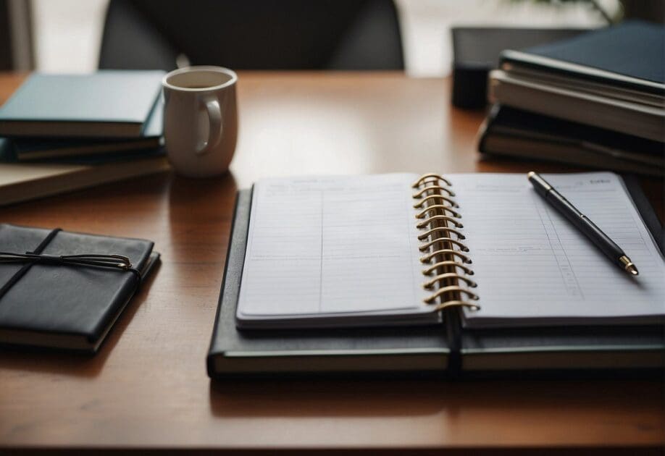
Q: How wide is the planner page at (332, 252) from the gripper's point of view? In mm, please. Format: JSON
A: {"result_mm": 139}
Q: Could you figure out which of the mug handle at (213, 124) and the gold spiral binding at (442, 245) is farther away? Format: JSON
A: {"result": "mug handle"}
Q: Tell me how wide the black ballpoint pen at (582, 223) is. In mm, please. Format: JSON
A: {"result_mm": 12}
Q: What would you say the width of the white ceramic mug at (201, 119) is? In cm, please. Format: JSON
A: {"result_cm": 6.9}
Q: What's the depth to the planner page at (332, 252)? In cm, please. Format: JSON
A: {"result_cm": 83.3}
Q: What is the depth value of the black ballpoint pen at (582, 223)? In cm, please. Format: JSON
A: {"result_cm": 85.2}
